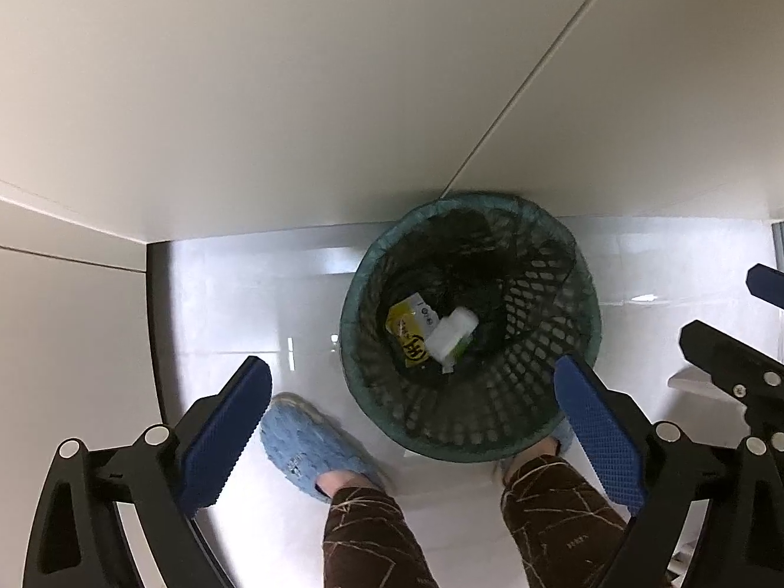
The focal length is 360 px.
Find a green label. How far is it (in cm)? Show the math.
Pixel: (453, 335)
Opposite edges: (437, 359), (467, 309)
Size in pixels = sqrt((467 - 437)^2 + (359 - 309)^2) = 58 px
Actual size ≈ 8.7 cm
Distance from the camera = focal length * actual size / size in pixels = 360 * 8.7 / 58 = 54.0 cm
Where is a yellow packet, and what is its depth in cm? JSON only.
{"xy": [406, 339], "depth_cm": 54.2}
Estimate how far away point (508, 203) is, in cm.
36.4
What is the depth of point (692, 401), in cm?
64.3
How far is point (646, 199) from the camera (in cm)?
43.3
